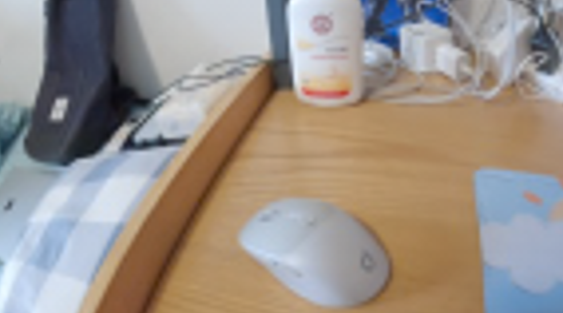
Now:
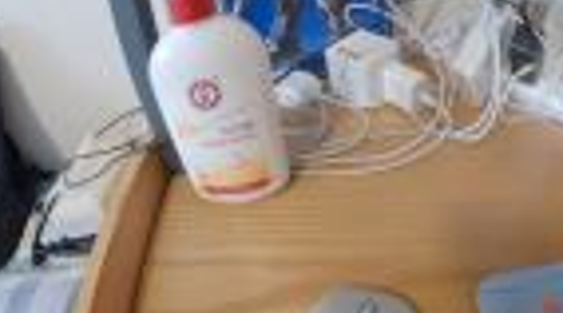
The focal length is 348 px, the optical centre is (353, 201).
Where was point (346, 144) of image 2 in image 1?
[405, 88]
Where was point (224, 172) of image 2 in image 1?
[320, 79]
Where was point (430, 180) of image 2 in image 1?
[458, 116]
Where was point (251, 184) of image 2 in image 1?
[337, 92]
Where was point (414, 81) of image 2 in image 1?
[458, 55]
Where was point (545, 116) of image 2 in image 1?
[559, 100]
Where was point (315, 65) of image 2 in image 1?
[391, 41]
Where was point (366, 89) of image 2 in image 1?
[424, 57]
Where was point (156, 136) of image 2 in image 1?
[275, 55]
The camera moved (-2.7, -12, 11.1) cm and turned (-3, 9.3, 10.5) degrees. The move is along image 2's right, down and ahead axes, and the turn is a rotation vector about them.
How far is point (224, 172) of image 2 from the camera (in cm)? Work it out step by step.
Match in image 1: (320, 79)
Lens distortion: too large to triangulate
Estimated depth ≈ 24.2 cm
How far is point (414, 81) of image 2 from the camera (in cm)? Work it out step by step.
Match in image 1: (458, 55)
Lens distortion: too large to triangulate
Estimated depth ≈ 31.5 cm
